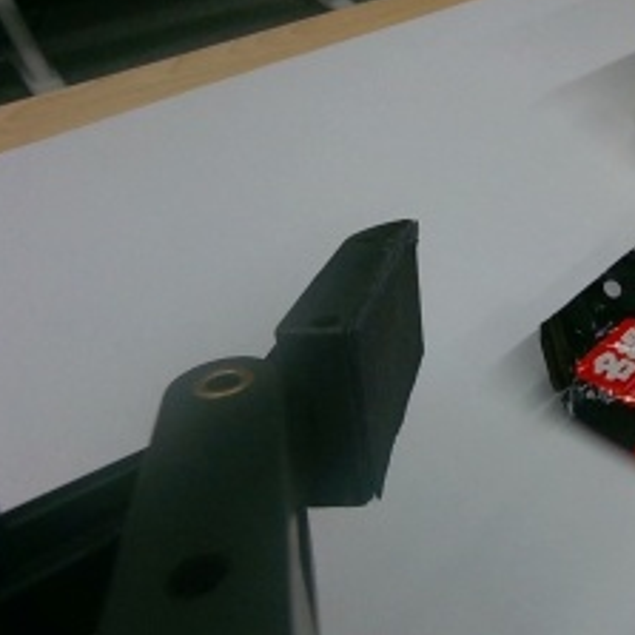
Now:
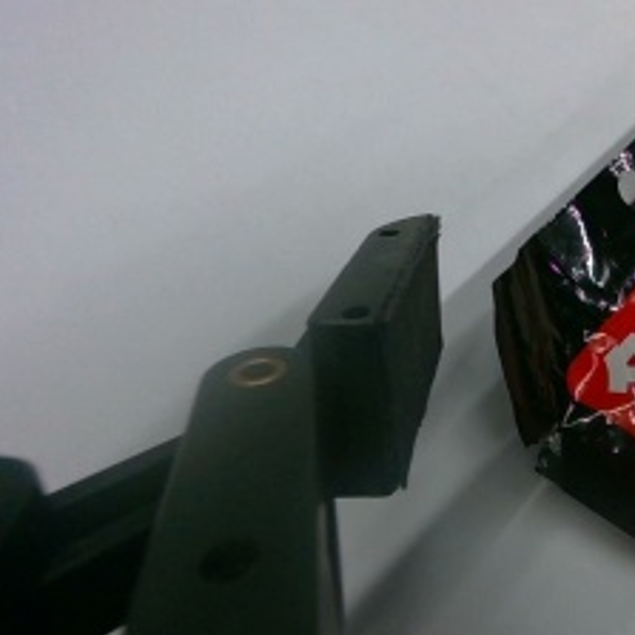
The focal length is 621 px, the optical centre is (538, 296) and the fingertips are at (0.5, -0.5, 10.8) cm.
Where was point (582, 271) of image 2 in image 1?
[584, 325]
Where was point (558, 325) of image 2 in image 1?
[571, 346]
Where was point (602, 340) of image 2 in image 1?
[592, 353]
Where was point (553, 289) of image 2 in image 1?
[571, 333]
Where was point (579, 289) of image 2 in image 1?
[583, 333]
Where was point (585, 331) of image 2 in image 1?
[584, 349]
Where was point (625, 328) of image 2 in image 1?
[604, 349]
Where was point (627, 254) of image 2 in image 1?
[607, 319]
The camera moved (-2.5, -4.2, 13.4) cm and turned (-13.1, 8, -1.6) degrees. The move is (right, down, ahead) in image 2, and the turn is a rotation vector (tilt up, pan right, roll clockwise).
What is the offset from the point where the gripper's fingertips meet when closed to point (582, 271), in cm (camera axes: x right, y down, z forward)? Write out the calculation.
In image 1: (584, 325)
Lens distortion: small
Corrected for the turn = (584, 325) rotated by (13.1, -8, 1.6) degrees = (498, 182)
Disparity in y = 182 - 271 = -89 px
Pixels from centre = 182 - 296 = -114 px
Depth = (focal length * move down - pixels from centre * move ahead) / disparity = (621 * (-4.2) - (-114) * 13.4) / (-89) = (-2608.2 - (-1527.6)) / (-89) = -1080.6 / (-89) = 12.1 cm
Right of the camera = (x - centre x) * depth / focal length = (582 - 538) * 12.1 / 621 = 0.9 cm
Down from the camera = (y - centre y) * depth / focal length = (271 - 296) * 12.1 / 621 = -0.5 cm
From the fingertips = (right, down, depth) - fingertips = (0.9, -0.5, 12.1) - (0.5, -0.5, 10.8) = (0.4, 0.0, 1.3) cm
If I closed now, would that point be between the fingertips? maybe
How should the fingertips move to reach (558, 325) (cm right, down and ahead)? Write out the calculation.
In image 1: (571, 346)
Lens distortion: small
Corrected for the turn = (571, 346) rotated by (13.1, -8, 1.6) degrees = (484, 203)
Disparity in y = 203 - 325 = -122 px
Pixels from centre = 203 - 296 = -93 px
Depth = (focal length * move down - pixels from centre * move ahead) / disparity = (621 * (-4.2) - (-93) * 13.4) / (-122) = (-2608.2 - (-1246.2)) / (-122) = -1362 / (-122) = 11.2 cm
Right of the camera = (x - centre x) * depth / focal length = (558 - 538) * 11.2 / 621 = 0.4 cm
Down from the camera = (y - centre y) * depth / focal length = (325 - 296) * 11.2 / 621 = 0.5 cm
From the fingertips = (right, down, depth) - fingertips = (0.4, 0.5, 11.2) - (0.5, -0.5, 10.8) = (-0.1, 1.0, 0.4) cm
If I closed now, would that point be between the fingertips? maybe
